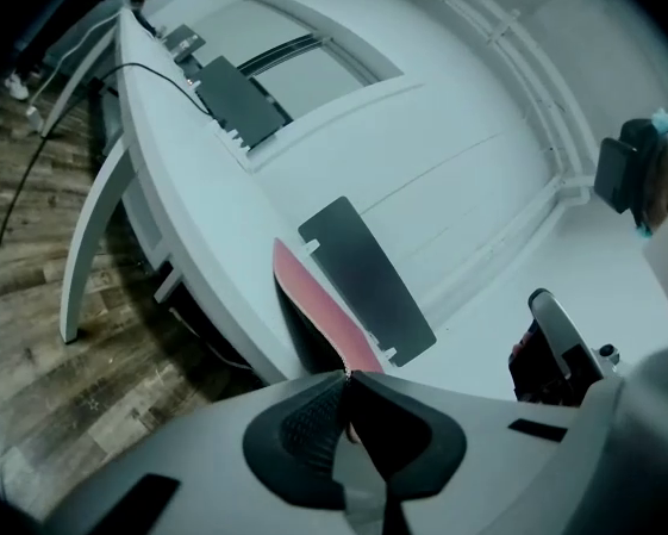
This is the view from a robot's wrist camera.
The range from the camera to the dark flat panel at (366, 280) is 74.0 centimeters.
Measured in 3D, the distance from the point at (349, 125) to the dark flat panel at (366, 280) is 76.8 centimeters.
From the lens, the point at (462, 335) is about 85.7 centimeters away.
The image puts the point at (375, 138) at a depth of 78.8 centimeters.
The z-distance from the camera to the point at (512, 322) is 71.9 centimeters.
The segment joining the point at (512, 322) and the point at (347, 156) has a length of 127.1 centimeters.
Between the point at (462, 335) and the point at (472, 259), the distance is 45.4 centimeters.
